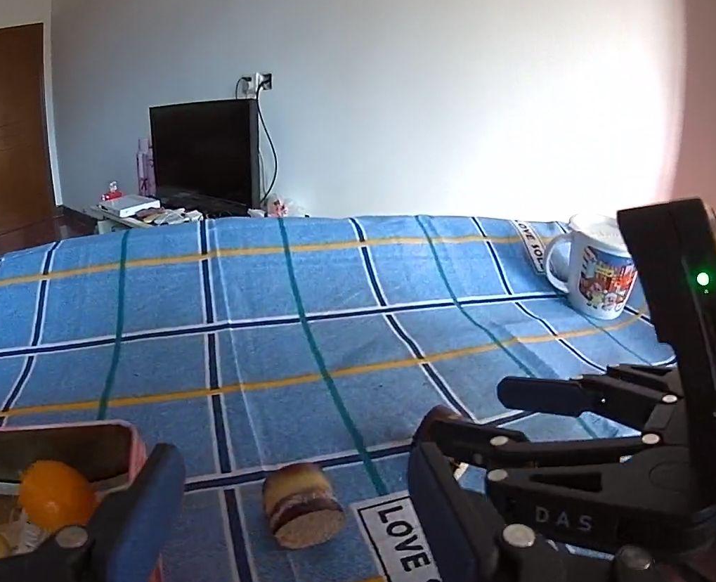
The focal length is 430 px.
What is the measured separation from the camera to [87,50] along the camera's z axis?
8.006ft

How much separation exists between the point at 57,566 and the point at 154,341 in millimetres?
278

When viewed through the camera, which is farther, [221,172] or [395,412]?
[221,172]

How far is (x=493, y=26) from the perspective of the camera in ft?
3.400

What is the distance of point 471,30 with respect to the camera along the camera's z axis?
1079 mm

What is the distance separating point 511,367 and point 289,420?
7.14 inches

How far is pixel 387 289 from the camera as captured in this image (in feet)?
1.346

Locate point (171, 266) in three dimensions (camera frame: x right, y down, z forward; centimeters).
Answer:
(-16.6, -2.5, 36.1)

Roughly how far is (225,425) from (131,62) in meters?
2.735

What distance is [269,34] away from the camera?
1.498m

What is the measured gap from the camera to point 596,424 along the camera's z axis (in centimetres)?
26.1

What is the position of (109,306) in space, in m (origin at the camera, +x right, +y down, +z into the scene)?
(-0.209, 0.009, 0.322)

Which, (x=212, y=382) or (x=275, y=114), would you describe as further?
(x=275, y=114)

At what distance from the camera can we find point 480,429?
0.172 metres

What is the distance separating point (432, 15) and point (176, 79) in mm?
1436

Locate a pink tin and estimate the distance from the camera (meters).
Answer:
[12,434], 0.153 meters

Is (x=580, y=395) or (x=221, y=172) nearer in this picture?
(x=580, y=395)

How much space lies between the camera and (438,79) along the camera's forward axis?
3.945ft
